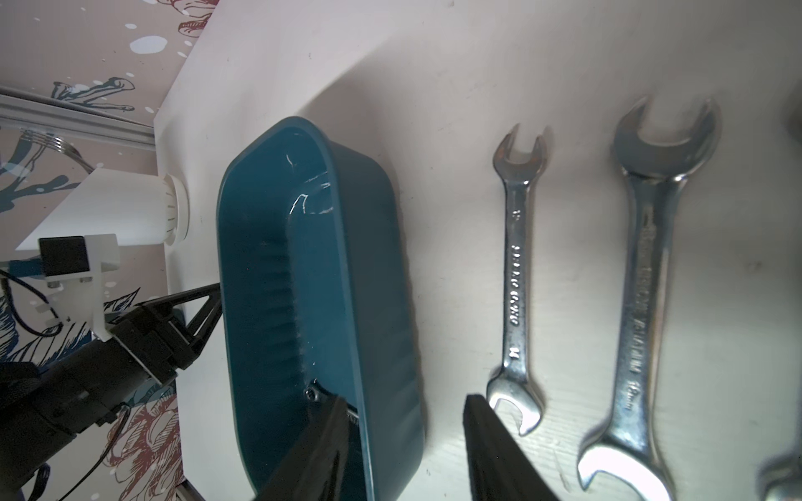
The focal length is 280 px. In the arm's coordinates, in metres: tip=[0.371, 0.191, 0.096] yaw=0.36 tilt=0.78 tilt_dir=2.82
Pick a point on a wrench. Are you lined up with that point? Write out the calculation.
Wrench: pixel (619, 451)
Going straight down, the gripper lands at: (492, 342)
Gap right in the image ~ 0.058 m
Gap up in the image ~ -0.034 m
Image right, in the arm's axes = (cos(yaw), sin(yaw)) = (cos(0.36), sin(0.36)) = (0.936, 0.352)
Image up, in the arm's axes = (-sin(yaw), cos(yaw)) = (-0.352, 0.936)
Move = gap right * image right + gap up * image up = 0.058 * (0.936, 0.352) + (-0.034) * (-0.352, 0.936) = (0.066, -0.011) m
Target = tip + move = (0.371, 0.191) + (0.066, -0.011) = (0.437, 0.180) m
Distance to move = sqrt(0.066**2 + (-0.011)**2) = 0.067 m
Lined up (within 0.02 m)? 0.067 >= 0.02, so no
